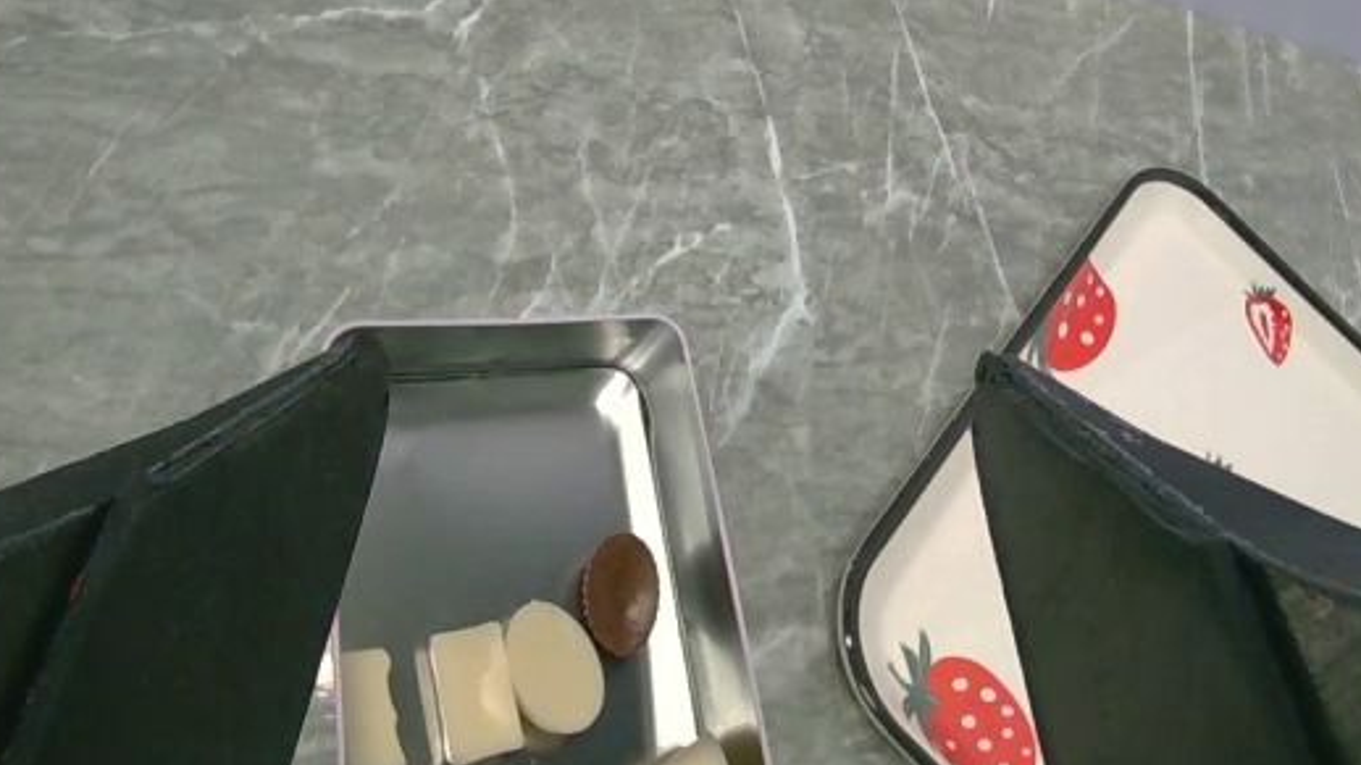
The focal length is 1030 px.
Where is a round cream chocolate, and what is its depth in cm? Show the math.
Pixel: (553, 655)
Edges: (545, 603), (565, 736)
Size in the image = sqrt((565 - 545)**2 + (736 - 603)**2) = 134 px
Actual size ~ 3.8 cm
Distance = focal length * actual size / size in the image = 1030 * 3.8 / 134 = 29.2 cm
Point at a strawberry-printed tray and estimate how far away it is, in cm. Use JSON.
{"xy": [1178, 322], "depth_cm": 51.4}
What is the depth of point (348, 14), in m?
0.412
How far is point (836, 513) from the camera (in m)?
0.390
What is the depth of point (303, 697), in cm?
12.1
